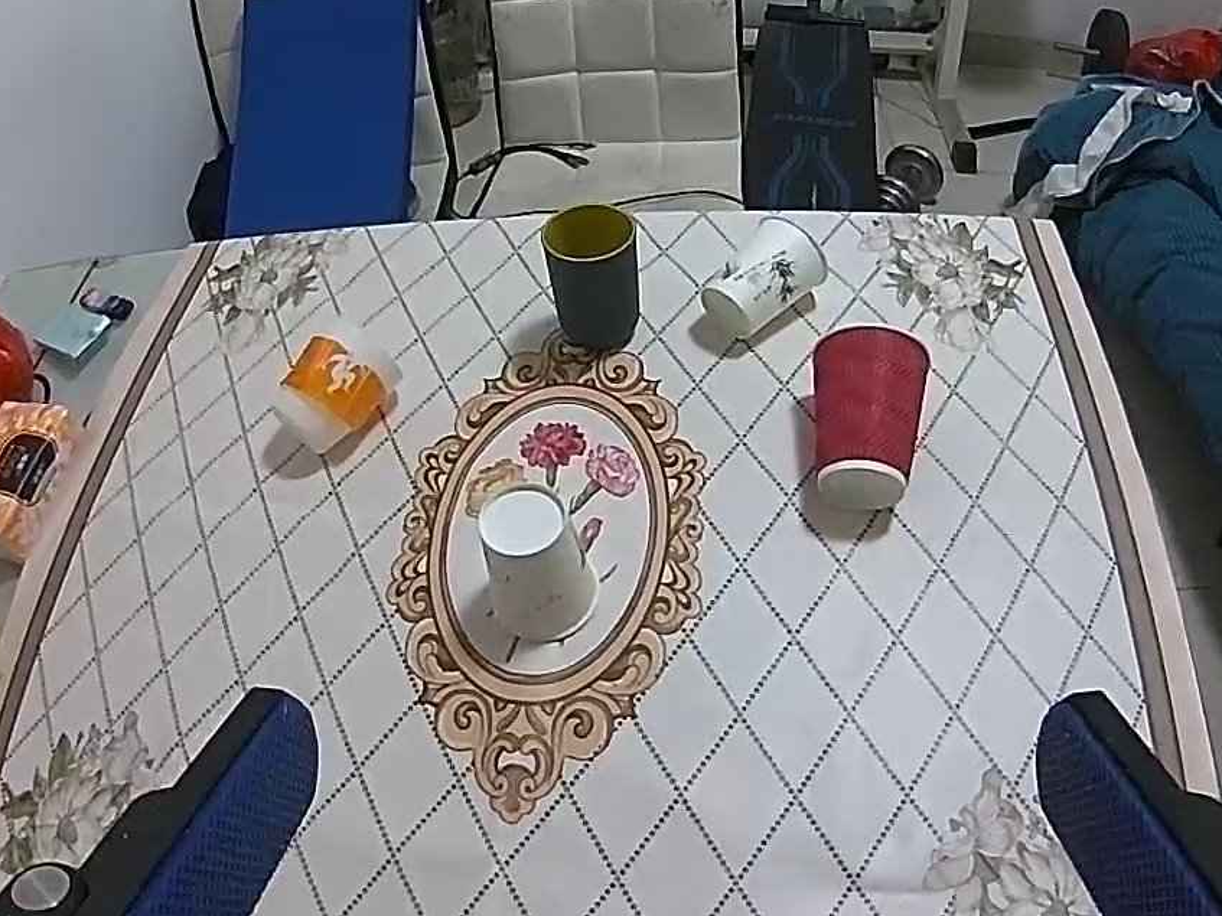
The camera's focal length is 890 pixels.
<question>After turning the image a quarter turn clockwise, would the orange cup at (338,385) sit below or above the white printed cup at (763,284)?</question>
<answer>above</answer>
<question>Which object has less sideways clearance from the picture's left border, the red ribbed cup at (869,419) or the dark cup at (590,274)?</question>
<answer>the dark cup</answer>
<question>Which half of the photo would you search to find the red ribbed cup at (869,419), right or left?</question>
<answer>right</answer>
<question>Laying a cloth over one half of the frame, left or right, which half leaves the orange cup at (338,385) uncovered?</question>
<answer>right</answer>
